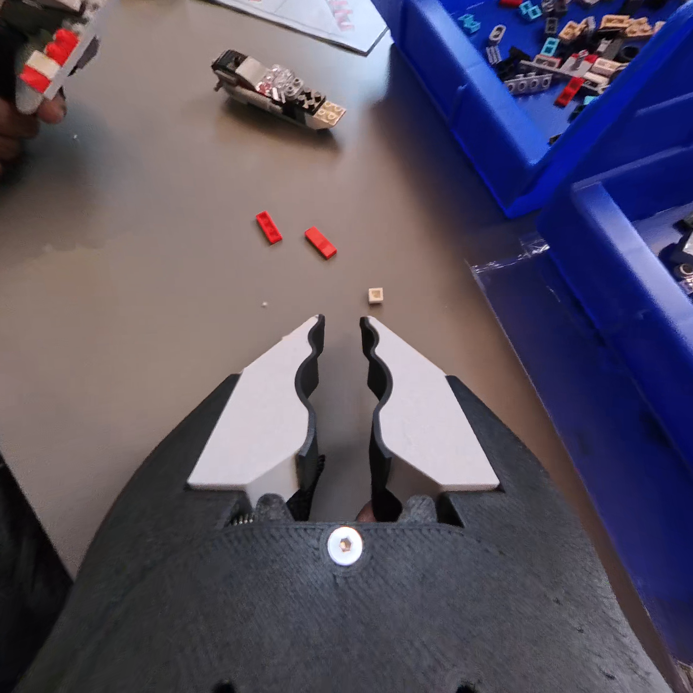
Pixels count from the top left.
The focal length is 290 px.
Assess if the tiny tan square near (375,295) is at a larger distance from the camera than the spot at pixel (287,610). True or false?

True.

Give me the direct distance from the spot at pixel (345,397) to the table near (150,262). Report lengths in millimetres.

156 mm.

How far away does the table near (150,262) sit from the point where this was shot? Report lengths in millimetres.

191 mm.

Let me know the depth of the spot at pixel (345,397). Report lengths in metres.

0.159 m.

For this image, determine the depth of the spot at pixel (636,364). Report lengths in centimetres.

12.1 cm.

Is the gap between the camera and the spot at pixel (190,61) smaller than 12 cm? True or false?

False.

